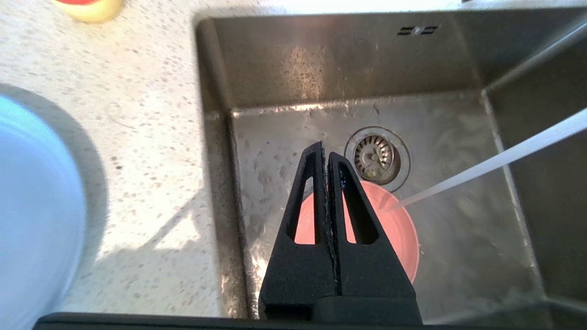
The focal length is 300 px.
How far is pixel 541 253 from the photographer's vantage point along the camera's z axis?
19.32 inches

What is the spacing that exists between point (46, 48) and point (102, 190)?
0.411 feet

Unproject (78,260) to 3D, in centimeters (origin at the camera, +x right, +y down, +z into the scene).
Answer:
(-15.5, 6.6, 21.2)

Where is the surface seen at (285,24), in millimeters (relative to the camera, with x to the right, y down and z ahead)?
(-10, -154, 317)

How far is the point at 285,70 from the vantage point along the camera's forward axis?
404 millimetres

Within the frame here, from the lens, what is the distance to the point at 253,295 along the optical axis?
0.43 meters

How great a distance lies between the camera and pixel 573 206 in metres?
0.44

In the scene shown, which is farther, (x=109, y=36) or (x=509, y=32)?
(x=509, y=32)

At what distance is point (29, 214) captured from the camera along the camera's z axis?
0.22 meters

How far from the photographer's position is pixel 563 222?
0.45 m

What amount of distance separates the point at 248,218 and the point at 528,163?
0.48 metres

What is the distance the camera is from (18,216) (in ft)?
0.70

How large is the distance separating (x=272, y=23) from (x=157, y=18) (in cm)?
11.3

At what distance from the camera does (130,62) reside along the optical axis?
24.6cm

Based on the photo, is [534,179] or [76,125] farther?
[534,179]

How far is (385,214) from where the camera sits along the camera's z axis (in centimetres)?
47.1

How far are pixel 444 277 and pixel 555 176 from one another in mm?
232

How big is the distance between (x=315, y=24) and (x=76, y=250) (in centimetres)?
30.3

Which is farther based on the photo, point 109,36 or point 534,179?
point 534,179

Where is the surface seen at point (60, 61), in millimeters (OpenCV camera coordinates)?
(-188, -86, 237)

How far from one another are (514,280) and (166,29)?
2.011 feet
